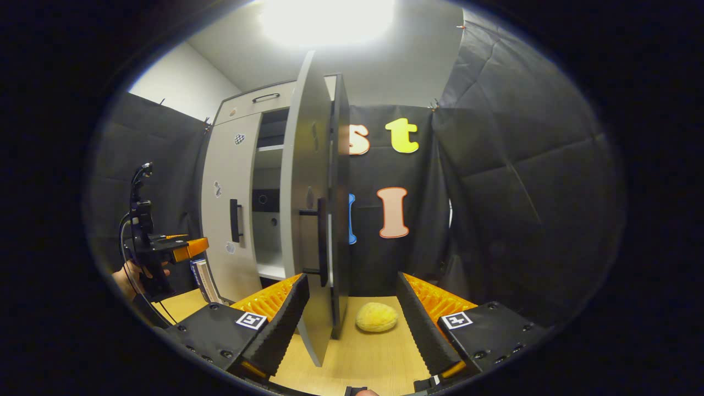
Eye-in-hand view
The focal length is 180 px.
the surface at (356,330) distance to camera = 21.7 inches
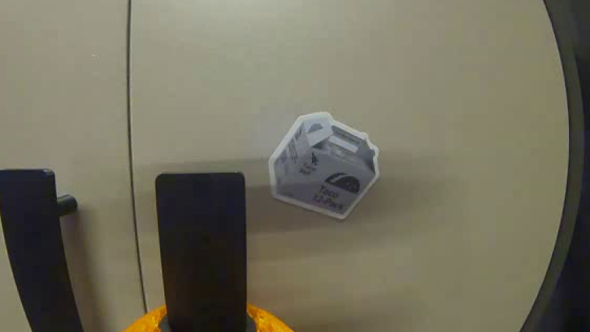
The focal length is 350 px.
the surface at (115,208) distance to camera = 5.3 inches
